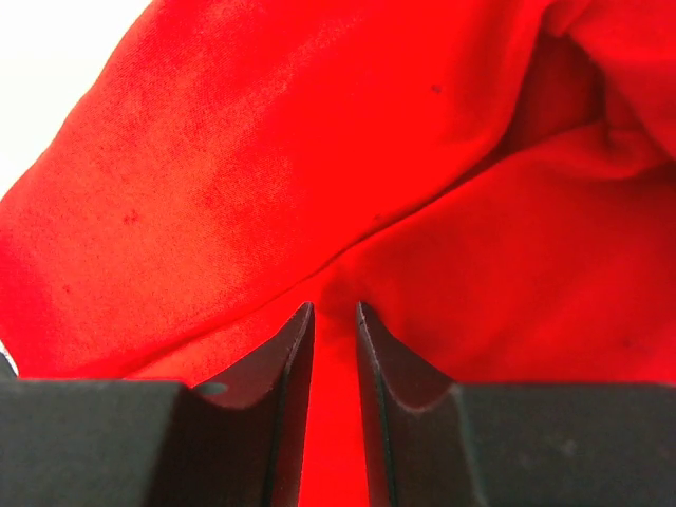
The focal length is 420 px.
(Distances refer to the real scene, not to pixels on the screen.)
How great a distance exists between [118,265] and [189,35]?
0.11m

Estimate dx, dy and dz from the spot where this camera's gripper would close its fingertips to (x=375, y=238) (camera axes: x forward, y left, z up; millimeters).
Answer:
(-16, -13, 26)

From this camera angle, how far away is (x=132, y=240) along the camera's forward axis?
188 millimetres

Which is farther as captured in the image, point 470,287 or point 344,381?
point 344,381

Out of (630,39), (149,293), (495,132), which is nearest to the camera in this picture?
(630,39)

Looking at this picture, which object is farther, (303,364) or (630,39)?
(303,364)

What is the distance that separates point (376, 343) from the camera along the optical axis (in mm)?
103

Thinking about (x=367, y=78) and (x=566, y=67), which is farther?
(x=367, y=78)

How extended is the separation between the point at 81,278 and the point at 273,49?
160 mm

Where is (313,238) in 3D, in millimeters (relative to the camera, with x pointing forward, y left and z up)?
(144, 9, 7)

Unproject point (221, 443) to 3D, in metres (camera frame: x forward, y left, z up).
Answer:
(0.050, 0.014, -0.022)

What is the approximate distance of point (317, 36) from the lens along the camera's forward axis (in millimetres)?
121

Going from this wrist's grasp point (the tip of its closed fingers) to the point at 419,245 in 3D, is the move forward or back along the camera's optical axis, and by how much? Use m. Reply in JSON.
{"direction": "back", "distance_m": 0.020}

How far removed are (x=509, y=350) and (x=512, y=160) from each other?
59mm

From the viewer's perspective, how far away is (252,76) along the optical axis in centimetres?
13.4

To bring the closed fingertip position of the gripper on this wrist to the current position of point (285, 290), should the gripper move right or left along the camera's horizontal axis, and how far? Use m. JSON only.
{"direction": "left", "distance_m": 0.019}

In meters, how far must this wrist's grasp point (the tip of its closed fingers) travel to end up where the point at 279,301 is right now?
0.03

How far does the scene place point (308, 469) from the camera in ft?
0.57

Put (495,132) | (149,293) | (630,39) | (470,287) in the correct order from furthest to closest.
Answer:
(149,293), (470,287), (495,132), (630,39)

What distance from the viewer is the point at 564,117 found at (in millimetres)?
104

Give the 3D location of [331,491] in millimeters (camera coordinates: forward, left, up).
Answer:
(174, 3, -99)

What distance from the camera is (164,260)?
18.3cm

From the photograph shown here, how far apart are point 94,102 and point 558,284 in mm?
178

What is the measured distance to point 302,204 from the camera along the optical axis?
0.468 ft

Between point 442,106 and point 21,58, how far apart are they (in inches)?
8.00

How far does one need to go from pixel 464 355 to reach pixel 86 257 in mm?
184

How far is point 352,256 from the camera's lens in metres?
0.14
